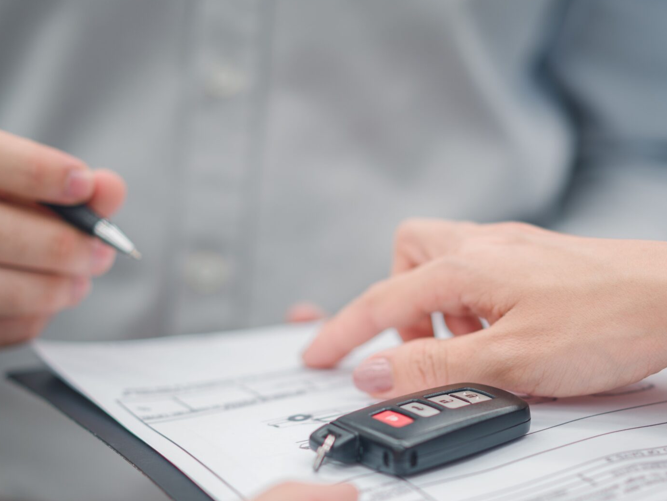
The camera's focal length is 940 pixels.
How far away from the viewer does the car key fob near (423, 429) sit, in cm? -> 31.8 centimeters
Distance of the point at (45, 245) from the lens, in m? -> 0.416 meters
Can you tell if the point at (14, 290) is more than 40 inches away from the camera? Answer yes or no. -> no
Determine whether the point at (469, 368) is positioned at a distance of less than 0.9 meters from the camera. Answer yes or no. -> yes
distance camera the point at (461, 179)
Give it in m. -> 0.567 meters
